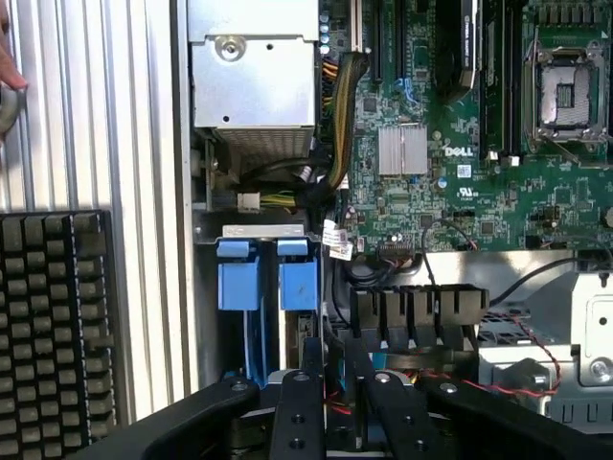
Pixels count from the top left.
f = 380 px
### camera to the point at (x=453, y=27) distance pls
Use centimeters.
29.0 cm

### what's the real distance the point at (x=453, y=27) to the blue drive carriers at (x=268, y=274)
Use centimeters.
23.8 cm

### What's the 3D distance the point at (x=46, y=90) to the point at (x=496, y=239), in centimeters?
45.0 cm

